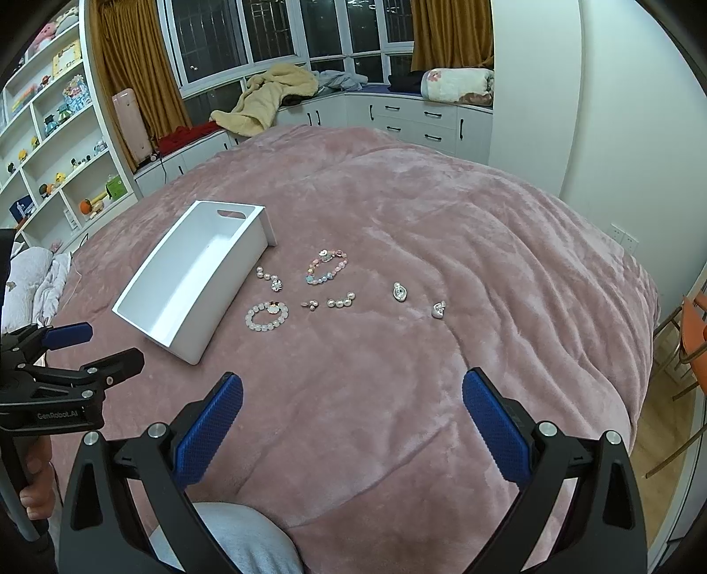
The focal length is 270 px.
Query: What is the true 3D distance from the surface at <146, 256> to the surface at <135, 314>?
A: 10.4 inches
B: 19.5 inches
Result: A: 10.4 inches
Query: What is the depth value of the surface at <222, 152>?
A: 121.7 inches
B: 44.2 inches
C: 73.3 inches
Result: B: 44.2 inches
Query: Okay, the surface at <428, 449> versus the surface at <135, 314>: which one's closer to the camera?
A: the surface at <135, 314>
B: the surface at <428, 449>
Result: B: the surface at <428, 449>
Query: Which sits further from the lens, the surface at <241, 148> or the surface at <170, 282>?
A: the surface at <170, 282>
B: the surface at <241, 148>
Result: B: the surface at <241, 148>
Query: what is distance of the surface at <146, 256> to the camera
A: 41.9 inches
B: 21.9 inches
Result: B: 21.9 inches
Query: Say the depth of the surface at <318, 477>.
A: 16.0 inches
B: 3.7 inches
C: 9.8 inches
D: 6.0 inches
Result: C: 9.8 inches
